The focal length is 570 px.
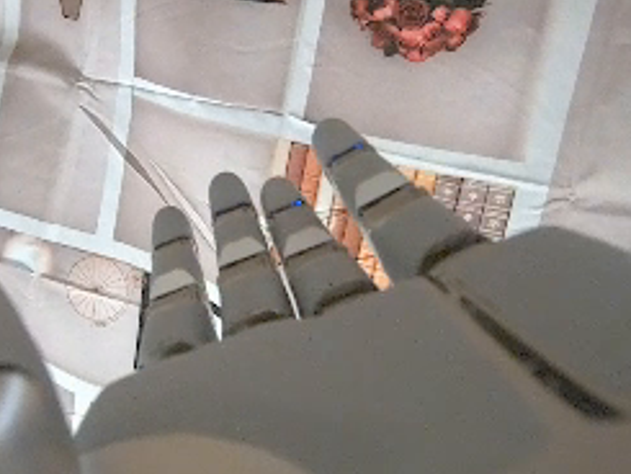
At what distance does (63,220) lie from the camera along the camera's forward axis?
21.54 inches

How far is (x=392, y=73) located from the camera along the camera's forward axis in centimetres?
48.5

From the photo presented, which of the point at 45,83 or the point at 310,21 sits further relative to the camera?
the point at 45,83

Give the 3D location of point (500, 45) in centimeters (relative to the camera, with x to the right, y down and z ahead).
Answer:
(13.2, -13.4, 46.9)

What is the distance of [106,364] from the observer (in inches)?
22.56

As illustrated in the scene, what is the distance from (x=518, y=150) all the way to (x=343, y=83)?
0.14m

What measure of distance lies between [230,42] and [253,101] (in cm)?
5.2

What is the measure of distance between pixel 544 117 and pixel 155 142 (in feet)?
1.04

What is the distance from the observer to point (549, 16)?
46.1 centimetres

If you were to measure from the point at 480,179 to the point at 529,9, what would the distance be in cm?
11.9

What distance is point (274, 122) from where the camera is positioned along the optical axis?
50.0 centimetres

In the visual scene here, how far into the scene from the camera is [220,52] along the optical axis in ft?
1.61

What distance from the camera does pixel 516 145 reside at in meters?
0.48

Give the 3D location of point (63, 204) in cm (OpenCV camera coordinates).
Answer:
(-25.7, -2.9, 54.5)

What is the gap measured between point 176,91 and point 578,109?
0.31 metres

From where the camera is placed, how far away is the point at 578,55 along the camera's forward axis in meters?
0.46

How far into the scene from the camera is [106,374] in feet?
1.89

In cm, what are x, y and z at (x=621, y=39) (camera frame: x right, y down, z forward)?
(20.4, -12.9, 45.8)

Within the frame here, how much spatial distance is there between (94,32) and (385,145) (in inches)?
11.46
